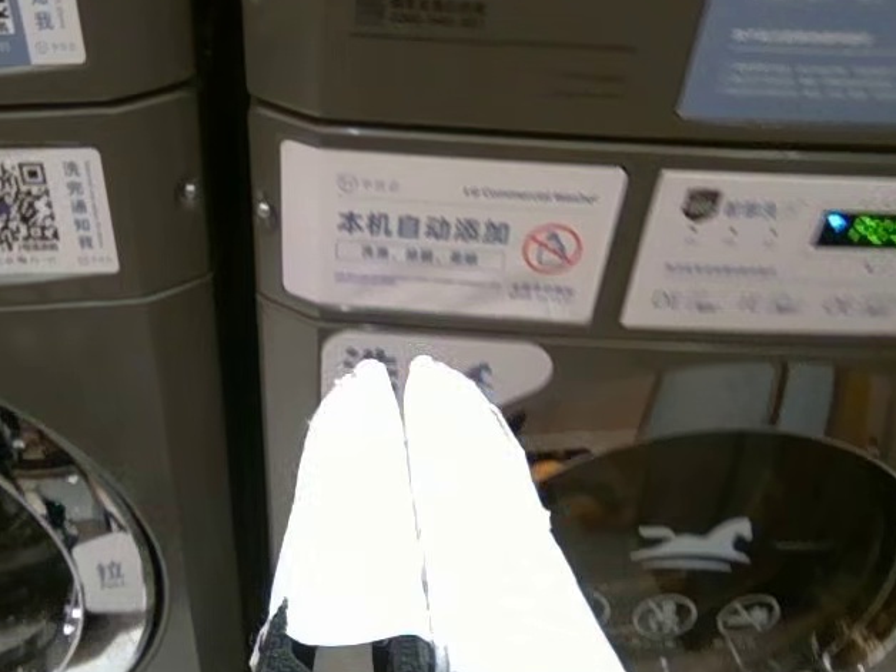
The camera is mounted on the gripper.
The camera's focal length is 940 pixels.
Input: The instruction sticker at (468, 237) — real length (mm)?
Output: 194 mm
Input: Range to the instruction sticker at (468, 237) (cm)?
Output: 55.2 cm
